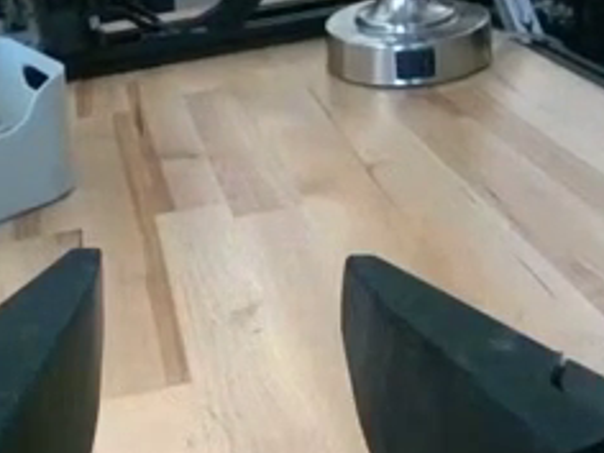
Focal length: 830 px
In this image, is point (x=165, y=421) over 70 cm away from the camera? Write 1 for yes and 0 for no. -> 0
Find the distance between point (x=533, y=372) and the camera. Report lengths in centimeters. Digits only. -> 8
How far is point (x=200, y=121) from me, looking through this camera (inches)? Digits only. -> 18
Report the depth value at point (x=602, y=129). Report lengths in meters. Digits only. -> 0.42
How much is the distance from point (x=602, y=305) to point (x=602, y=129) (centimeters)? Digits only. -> 13
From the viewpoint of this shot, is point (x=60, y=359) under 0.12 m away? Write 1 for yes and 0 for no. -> 1
